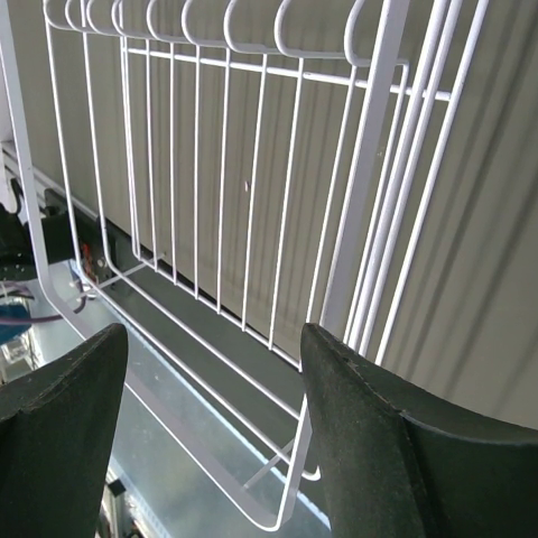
1. How far does the rack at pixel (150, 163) lie from the point of view of this shot?
Approximately 16.3 inches
2. Left or right of the claw is the rack?
Left
